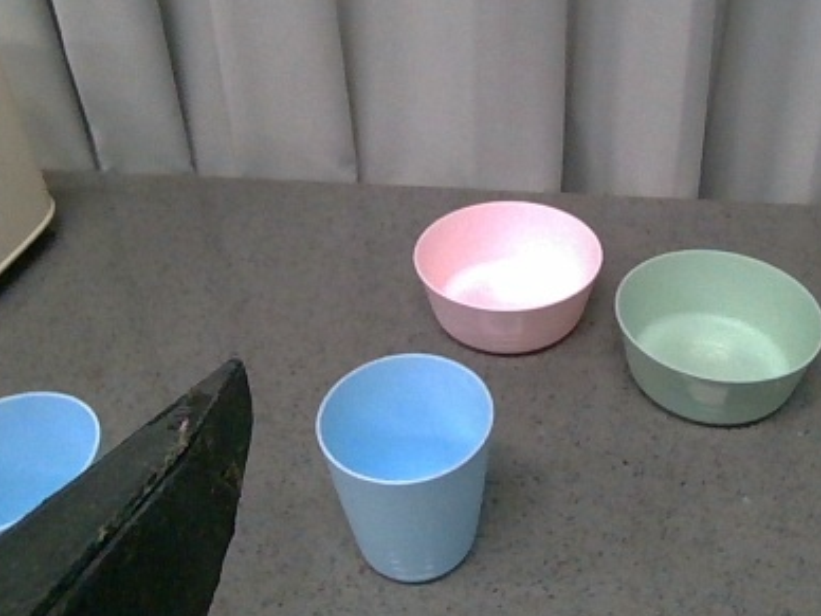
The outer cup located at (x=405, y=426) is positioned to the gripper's left.
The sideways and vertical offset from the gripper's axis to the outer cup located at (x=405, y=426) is 6 centimeters left and 23 centimeters down.
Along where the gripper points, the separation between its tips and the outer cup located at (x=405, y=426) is 22 centimeters.
